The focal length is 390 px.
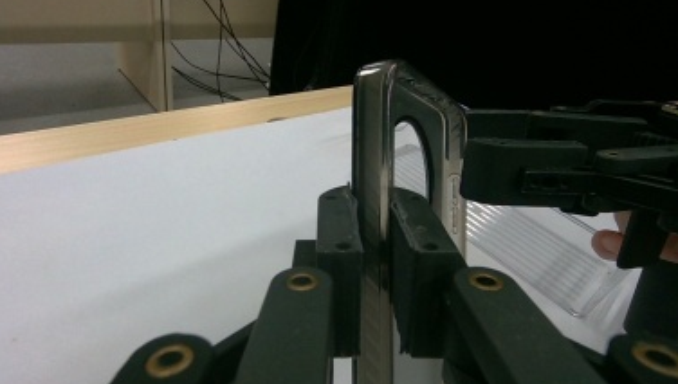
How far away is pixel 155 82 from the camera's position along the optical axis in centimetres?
163.8

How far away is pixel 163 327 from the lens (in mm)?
235

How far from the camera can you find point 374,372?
0.294 ft

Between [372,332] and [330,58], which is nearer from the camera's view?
[372,332]

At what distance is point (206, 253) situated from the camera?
288 millimetres

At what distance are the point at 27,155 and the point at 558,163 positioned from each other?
429 mm

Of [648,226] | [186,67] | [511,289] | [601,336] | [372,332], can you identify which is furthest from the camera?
[186,67]

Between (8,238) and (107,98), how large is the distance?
1741 mm

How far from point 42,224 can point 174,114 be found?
22.6cm

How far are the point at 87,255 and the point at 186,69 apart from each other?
1.972m

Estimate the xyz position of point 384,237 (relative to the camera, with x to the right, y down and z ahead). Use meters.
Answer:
(0.010, 0.010, 0.088)

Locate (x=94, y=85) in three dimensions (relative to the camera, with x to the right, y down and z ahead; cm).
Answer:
(-113.9, -49.6, 180.9)

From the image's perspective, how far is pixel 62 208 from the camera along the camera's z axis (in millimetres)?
293

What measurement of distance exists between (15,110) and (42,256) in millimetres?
1675

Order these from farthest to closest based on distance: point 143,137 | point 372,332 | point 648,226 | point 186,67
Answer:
1. point 186,67
2. point 143,137
3. point 648,226
4. point 372,332

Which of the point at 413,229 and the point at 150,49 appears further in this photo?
the point at 150,49

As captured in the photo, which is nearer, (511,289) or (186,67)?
(511,289)

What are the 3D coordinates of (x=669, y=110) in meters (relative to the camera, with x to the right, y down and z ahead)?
(0.148, -0.036, 0.175)

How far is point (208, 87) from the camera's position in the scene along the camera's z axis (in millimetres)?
1935

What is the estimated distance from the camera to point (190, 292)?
10.17 inches

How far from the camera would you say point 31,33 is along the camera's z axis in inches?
50.47

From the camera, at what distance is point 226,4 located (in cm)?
155.3

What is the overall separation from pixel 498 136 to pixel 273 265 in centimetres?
18.1
